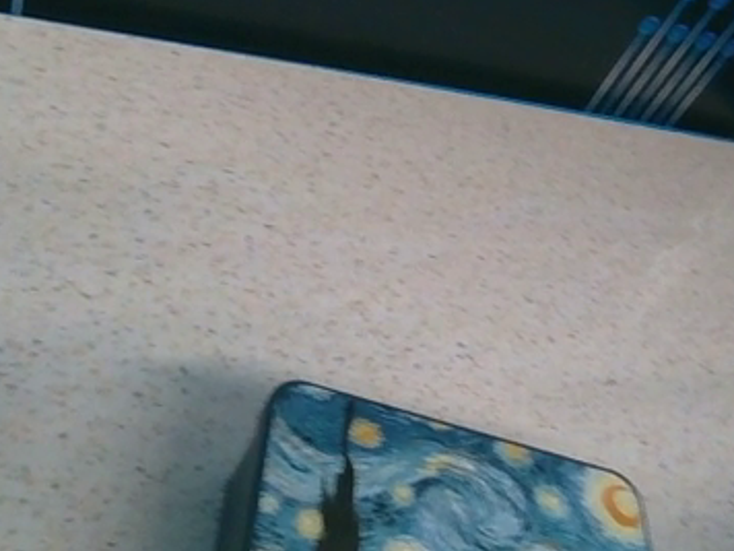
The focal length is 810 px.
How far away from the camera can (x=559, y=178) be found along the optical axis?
0.651 m

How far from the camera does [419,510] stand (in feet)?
0.991

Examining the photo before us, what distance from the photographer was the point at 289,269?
0.465 m

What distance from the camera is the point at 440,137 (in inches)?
24.36

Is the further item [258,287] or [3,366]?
[258,287]

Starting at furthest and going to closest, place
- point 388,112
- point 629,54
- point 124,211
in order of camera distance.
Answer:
point 629,54 > point 388,112 > point 124,211

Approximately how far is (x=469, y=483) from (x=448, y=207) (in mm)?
279

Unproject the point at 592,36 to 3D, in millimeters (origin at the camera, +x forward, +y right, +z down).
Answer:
(703, 197, -207)

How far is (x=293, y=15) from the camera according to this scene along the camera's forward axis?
602 millimetres

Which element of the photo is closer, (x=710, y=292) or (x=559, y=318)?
(x=559, y=318)

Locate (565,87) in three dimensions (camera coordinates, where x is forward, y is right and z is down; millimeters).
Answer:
(743, 183, -172)

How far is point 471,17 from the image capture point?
2.133ft

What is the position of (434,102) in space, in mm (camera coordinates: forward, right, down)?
(648, 54, -138)

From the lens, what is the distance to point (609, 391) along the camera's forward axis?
0.507 meters

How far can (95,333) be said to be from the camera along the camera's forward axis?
15.20 inches

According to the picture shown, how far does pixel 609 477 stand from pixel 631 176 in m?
0.413

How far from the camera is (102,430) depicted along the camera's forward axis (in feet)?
1.164

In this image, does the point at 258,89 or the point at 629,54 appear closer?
the point at 258,89

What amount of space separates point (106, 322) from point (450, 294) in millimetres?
213

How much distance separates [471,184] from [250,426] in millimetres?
283

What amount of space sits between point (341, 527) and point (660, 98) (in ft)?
2.111

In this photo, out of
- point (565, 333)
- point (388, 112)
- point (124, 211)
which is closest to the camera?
point (124, 211)

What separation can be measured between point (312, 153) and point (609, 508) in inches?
12.05
